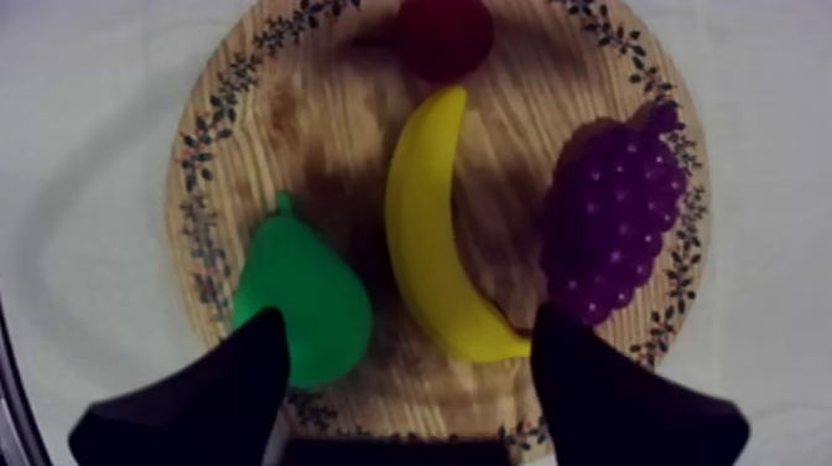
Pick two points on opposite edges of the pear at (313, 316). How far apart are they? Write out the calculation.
Actual size ≈ 7.2 cm
Endpoints: (248, 248), (356, 361)
Size in the image = √((356 - 248)² + (361 - 248)²) = 156 px
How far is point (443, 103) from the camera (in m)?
0.217
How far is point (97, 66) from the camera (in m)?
0.213
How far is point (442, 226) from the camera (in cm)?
21.6
